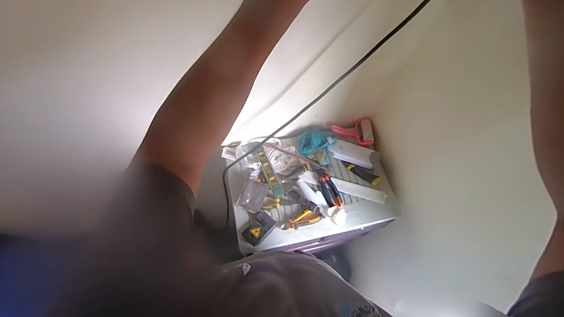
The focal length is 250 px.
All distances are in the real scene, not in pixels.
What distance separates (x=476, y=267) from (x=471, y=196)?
0.27 m

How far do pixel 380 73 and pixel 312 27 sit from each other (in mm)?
310

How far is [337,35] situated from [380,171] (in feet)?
1.76

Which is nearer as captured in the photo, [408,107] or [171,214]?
[171,214]

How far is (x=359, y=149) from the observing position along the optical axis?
956mm

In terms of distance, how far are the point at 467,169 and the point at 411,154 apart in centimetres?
18.7

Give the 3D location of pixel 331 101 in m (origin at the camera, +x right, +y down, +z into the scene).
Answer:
(0.191, -0.219, 0.978)

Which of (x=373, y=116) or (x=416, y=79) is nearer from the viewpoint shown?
(x=416, y=79)

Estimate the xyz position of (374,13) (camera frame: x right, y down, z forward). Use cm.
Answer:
(22.0, -34.7, 60.2)

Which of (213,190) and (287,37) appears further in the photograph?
(213,190)

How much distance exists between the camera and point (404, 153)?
1001mm

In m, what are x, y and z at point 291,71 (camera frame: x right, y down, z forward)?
(0.028, -0.262, 0.757)

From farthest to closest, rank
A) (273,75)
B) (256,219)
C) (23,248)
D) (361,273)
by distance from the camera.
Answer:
(361,273) > (23,248) > (256,219) > (273,75)

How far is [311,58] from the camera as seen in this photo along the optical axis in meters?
0.72

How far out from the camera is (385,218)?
903mm

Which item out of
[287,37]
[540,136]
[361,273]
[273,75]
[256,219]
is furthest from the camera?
[361,273]

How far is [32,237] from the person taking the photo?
1124 millimetres

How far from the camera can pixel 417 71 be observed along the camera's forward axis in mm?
775

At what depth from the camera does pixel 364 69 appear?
0.85m

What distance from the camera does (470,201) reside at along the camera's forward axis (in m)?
0.90

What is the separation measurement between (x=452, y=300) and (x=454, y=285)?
5.9 cm

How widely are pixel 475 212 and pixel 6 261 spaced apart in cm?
183.7

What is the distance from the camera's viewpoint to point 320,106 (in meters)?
0.98
